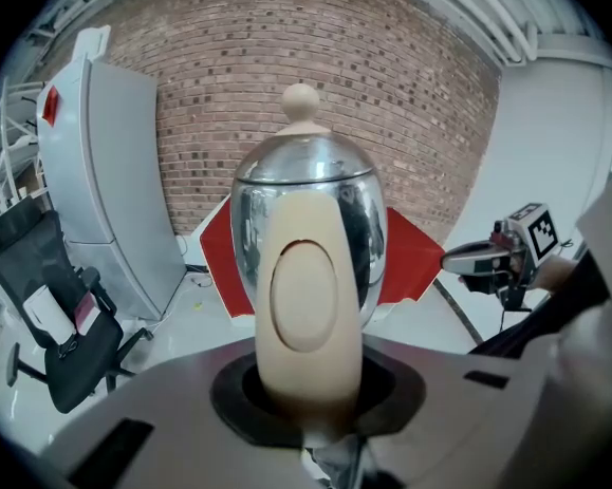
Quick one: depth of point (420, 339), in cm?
97.8 cm, roughly.
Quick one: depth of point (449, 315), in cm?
117.7 cm, roughly.
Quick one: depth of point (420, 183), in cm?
109.3 cm, roughly.
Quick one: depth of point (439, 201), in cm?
119.3 cm, roughly.
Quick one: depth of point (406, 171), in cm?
103.8 cm, roughly.
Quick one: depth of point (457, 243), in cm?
135.0 cm, roughly.
